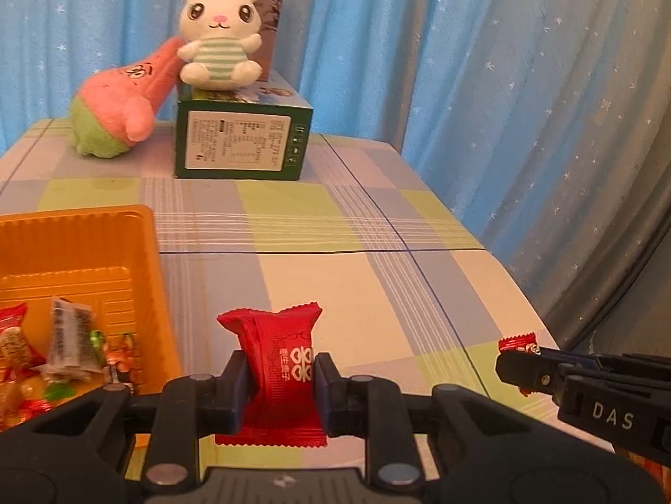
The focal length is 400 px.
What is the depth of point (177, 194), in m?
0.548
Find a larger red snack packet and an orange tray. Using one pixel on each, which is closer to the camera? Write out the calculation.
Larger red snack packet: pixel (280, 416), depth ≈ 14.1 cm
Orange tray: pixel (97, 257), depth ≈ 40.5 cm
Compare the depths: 14.1 < 40.5
Closer to the camera: larger red snack packet
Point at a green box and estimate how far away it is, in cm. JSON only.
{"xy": [251, 133], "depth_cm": 56.6}
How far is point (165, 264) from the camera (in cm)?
44.1
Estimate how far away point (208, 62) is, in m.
0.507
